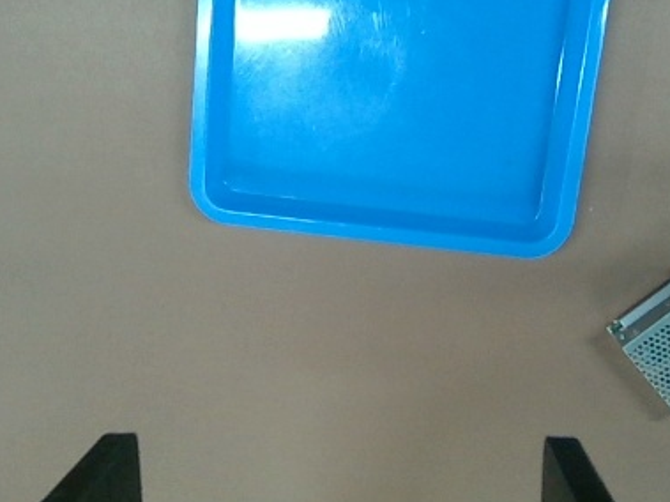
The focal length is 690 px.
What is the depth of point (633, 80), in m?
0.589
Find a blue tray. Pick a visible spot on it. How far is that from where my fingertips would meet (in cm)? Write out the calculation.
Where the fingertips would meet: at (340, 475), depth ≈ 16.4 cm
Blue tray: at (396, 75), depth ≈ 59.4 cm
Ahead = object depth - fingertip depth = 59.4 - 16.4 = 43.0 cm
Right of the fingertips ≈ 2.2 cm
Down from the fingertips ≈ -18.4 cm
Distance = √(ahead² + right² + down²) = √(43.0² + 2.2² + (-18.4)²) = 46.8 cm
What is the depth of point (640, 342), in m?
0.597
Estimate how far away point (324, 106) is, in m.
0.601
